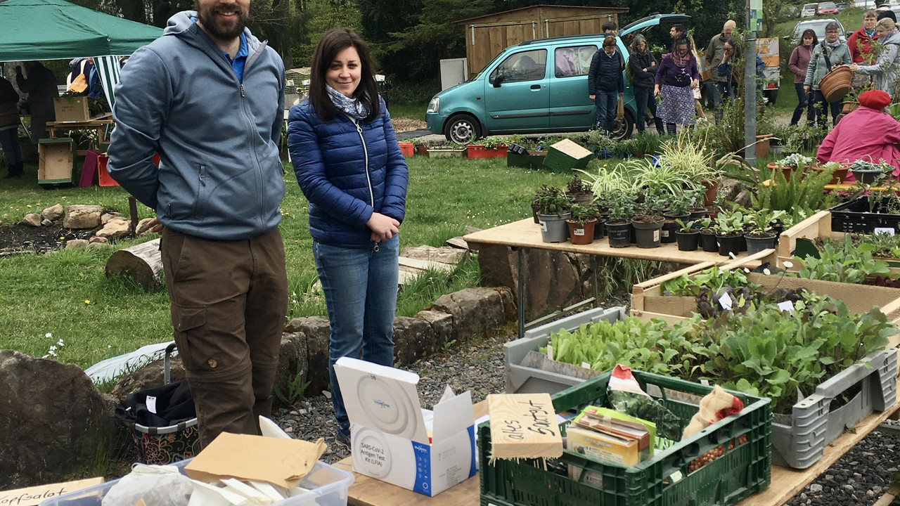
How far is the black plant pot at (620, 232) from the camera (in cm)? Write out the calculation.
Opposite edges: (618, 220), (618, 248)
Actual size ≈ 14.6 cm
Apparent size = 248 − 220 = 28 px
Focal length ≈ 860 px
Depth = focal length × actual size / apparent size = 860 × 14.6 / 28 = 448.4 cm
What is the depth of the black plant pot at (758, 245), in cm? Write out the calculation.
Opposite edges: (745, 240), (775, 240)
Actual size ≈ 14.6 cm
Apparent size = 775 − 745 = 30 px
Depth = focal length × actual size / apparent size = 860 × 14.6 / 30 = 418.5 cm
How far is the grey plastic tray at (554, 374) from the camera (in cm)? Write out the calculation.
Opposite edges: (504, 359), (624, 318)
Actual size ≈ 36.6 cm
Apparent size = √((624 − 504)² + (359 − 318)²) = 127 px
Depth = focal length × actual size / apparent size = 860 × 36.6 / 127 = 247.8 cm
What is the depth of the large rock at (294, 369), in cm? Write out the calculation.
Opposite edges: (290, 332), (290, 407)
Actual size ≈ 35.7 cm
Apparent size = 407 − 332 = 75 px
Depth = focal length × actual size / apparent size = 860 × 35.7 / 75 = 409.4 cm
